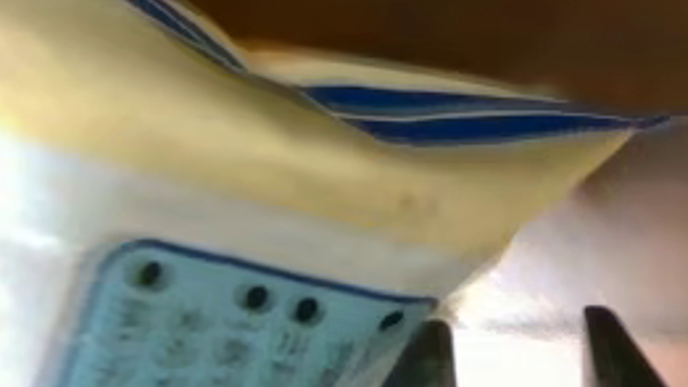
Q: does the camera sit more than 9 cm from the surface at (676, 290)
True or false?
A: True.
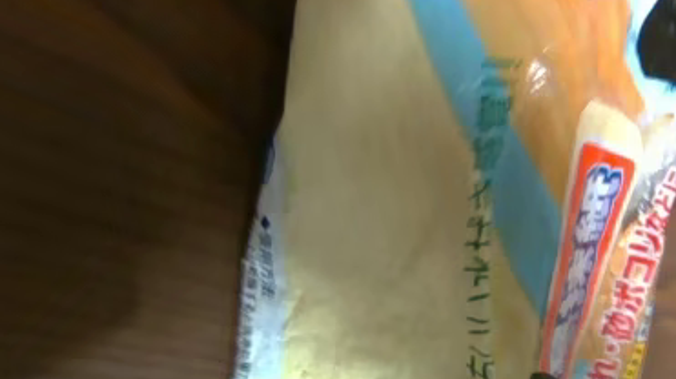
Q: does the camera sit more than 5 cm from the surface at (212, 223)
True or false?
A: True.
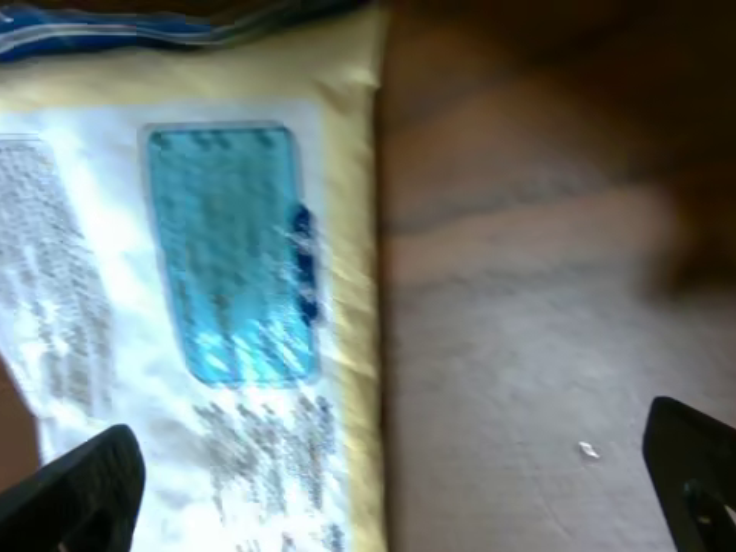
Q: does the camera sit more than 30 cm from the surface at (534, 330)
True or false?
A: False.
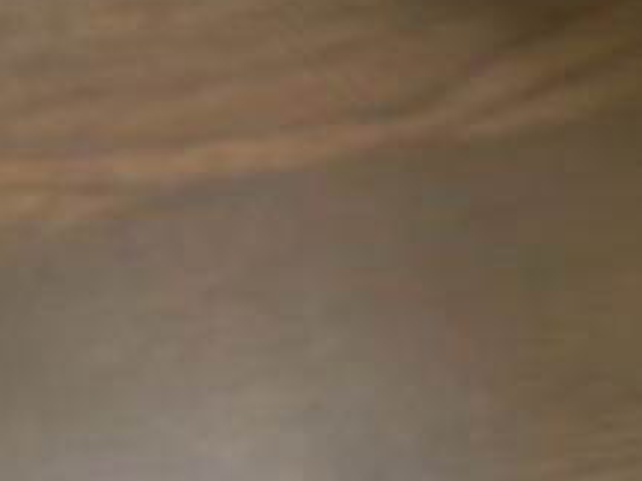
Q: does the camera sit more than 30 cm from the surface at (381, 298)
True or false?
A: True.
